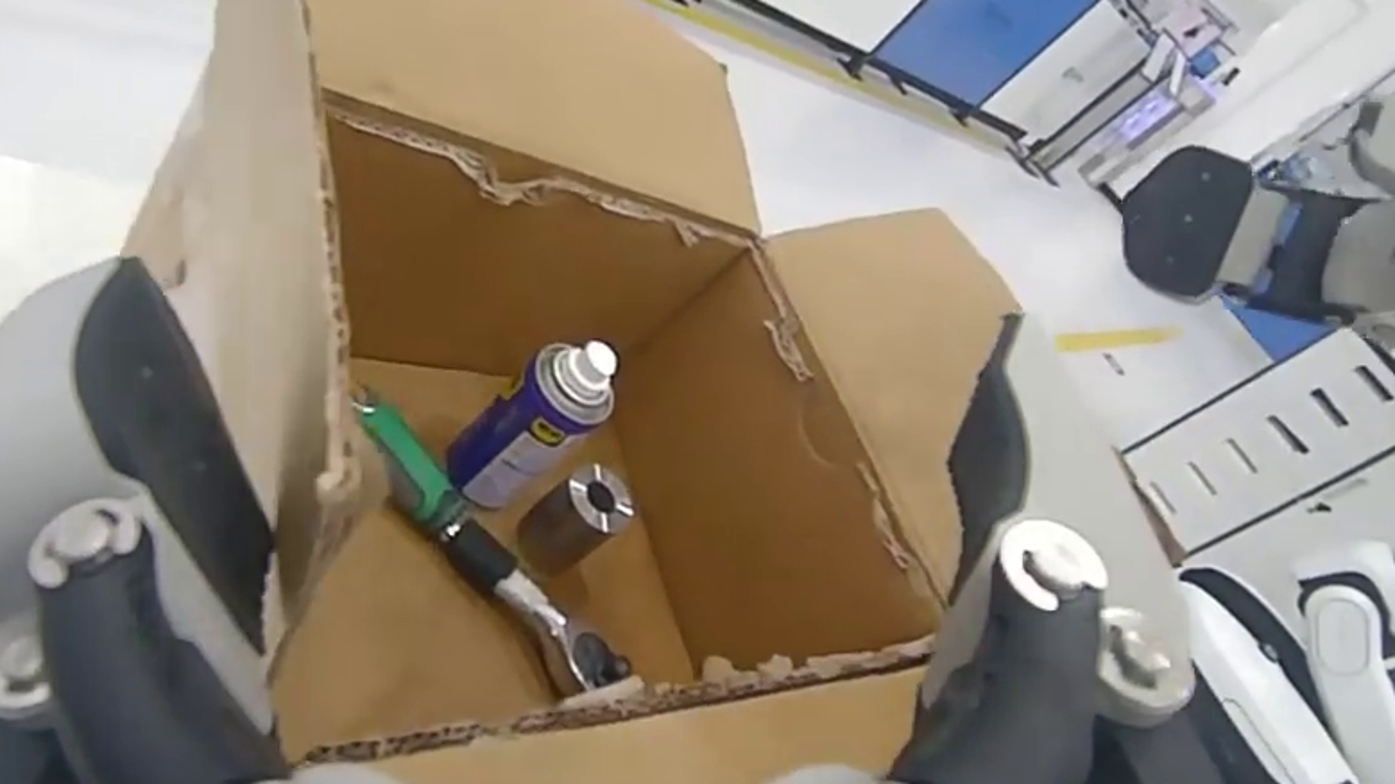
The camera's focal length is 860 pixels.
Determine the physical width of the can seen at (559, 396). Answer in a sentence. To fit around the can seen at (559, 396), the fingers should spread 4.3cm.
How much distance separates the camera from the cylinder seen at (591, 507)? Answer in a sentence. The cylinder seen at (591, 507) lies at roughly 43.3cm from the camera.
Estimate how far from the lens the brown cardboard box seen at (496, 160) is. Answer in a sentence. Relative to the camera, the brown cardboard box seen at (496, 160) sits at a depth of 38.2cm.
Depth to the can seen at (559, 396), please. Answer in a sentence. From where the picture was taken, the can seen at (559, 396) is about 39.5cm away.
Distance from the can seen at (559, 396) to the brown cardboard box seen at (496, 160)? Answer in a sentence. The segment joining the brown cardboard box seen at (496, 160) and the can seen at (559, 396) has a length of 11.1cm.
